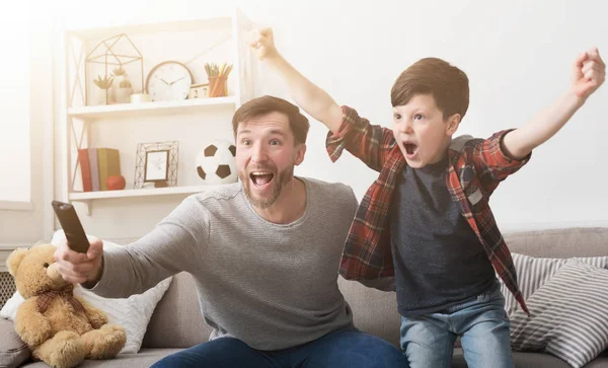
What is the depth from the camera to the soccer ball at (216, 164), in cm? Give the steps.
Edges: (217, 140), (217, 184)
Physical span across the line of sight ≈ 19.0 cm
Span in pixels = 184 − 140 = 44 px
Focal length ≈ 690 px
Depth = focal length × physical span / span in pixels = 690 × 19.0 / 44 = 298.0 cm
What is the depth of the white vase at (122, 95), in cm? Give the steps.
Edges: (113, 92), (132, 92)
Physical span across the line of sight ≈ 9.1 cm
Span in pixels = 132 − 113 = 19 px
Depth = focal length × physical span / span in pixels = 690 × 9.1 / 19 = 330.5 cm
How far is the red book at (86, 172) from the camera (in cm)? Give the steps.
Edges: (82, 148), (88, 191)
Physical span across the line of sight ≈ 19.9 cm
Span in pixels = √((88 − 82)² + (191 − 148)²) = 43 px
Depth = focal length × physical span / span in pixels = 690 × 19.9 / 43 = 319.3 cm
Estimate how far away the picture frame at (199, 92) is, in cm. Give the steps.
Edges: (188, 92), (208, 92)
Physical span across the line of sight ≈ 9.3 cm
Span in pixels = 208 − 188 = 20 px
Depth = focal length × physical span / span in pixels = 690 × 9.3 / 20 = 320.9 cm
